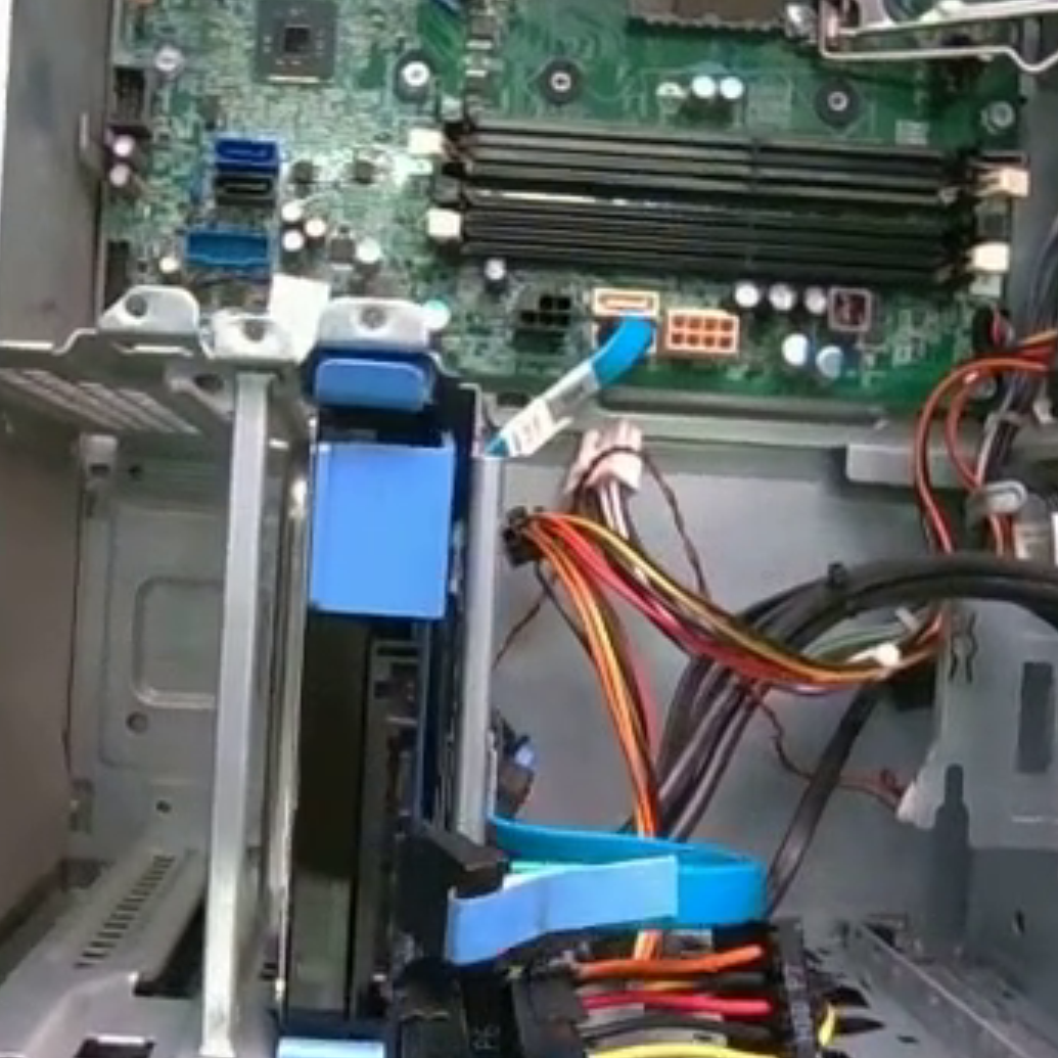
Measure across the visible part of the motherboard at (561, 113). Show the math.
Actual span ≈ 24.7 cm
Edges: (111, 113), (1016, 113)
Apparent span = 1016 - 111 = 905 px
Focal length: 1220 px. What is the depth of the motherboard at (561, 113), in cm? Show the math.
Distance from the camera = focal length * actual span / apparent span = 1220 * 24.7 / 905 = 33.3 cm
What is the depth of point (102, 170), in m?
0.328
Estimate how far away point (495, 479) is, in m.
0.202
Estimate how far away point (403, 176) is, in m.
0.333
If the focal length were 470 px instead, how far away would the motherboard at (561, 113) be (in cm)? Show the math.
Distance from the camera = focal length * actual span / apparent span = 470 * 24.7 / 905 = 12.8 cm
